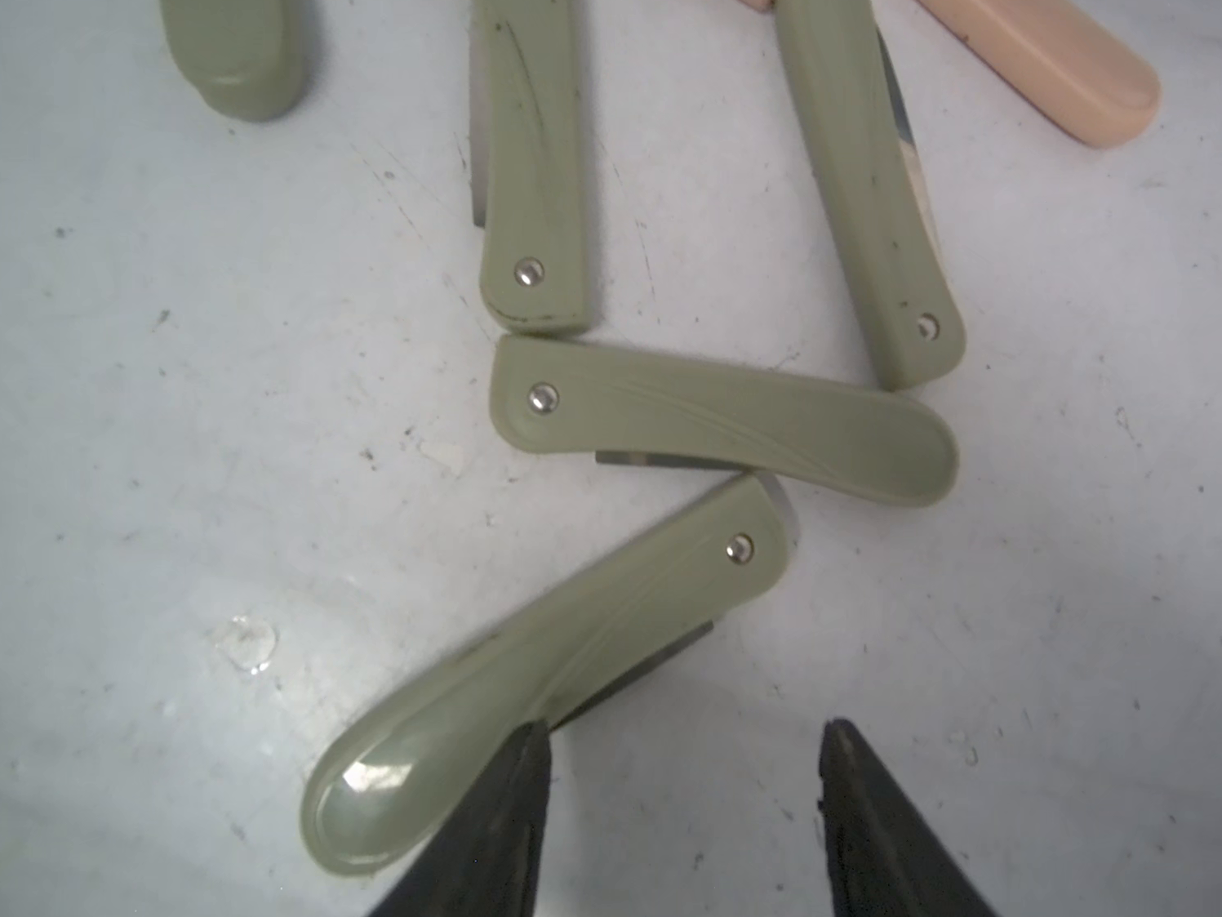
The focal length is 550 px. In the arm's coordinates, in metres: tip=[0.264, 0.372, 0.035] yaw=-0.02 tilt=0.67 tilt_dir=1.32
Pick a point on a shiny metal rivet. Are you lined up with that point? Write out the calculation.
Shiny metal rivet: at (546, 399)
Spot straight below the gripper: (675, 721)
Offset right in the picture ≈ -0.028 m
Offset up in the picture ≈ 0.059 m
Picture right, in the arm's axes = (cos(yaw), sin(yaw)) = (cos(-0.02), sin(-0.02)) = (1.000, -0.020)
Picture up, in the arm's axes = (-sin(yaw), cos(yaw)) = (0.020, 1.000)
Move = offset right × picture right + offset up × picture up = -0.028 × (1.000, -0.020) + 0.059 × (0.020, 1.000) = (-0.027, 0.060) m
New position = tip + move = (0.264, 0.372) + (-0.027, 0.060) = (0.237, 0.432) m
Distance to move = √((-0.027)² + 0.060²) = 0.066 m
Lined up (within 0.02 m)? 0.066 ≥ 0.02, so no
